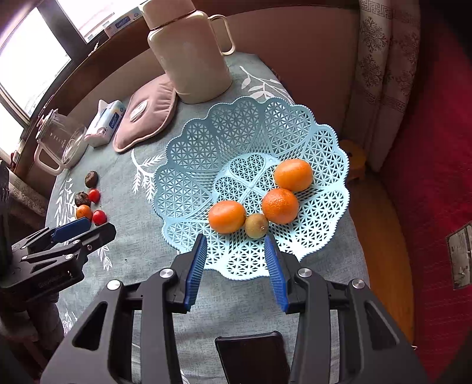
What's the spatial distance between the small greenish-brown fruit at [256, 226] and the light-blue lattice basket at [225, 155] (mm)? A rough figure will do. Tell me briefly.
~118 mm
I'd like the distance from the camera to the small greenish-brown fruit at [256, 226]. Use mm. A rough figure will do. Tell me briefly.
The depth is 183 mm.
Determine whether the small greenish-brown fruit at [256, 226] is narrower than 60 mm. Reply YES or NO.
YES
